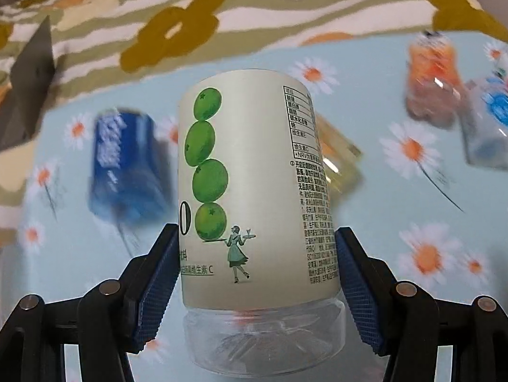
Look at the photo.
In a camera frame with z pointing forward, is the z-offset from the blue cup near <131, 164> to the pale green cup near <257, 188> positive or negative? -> negative
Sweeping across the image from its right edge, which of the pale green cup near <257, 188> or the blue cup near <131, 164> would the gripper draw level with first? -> the pale green cup
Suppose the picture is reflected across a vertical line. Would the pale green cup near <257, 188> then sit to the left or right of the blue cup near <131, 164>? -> left
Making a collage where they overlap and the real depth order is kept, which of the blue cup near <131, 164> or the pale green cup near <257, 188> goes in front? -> the pale green cup
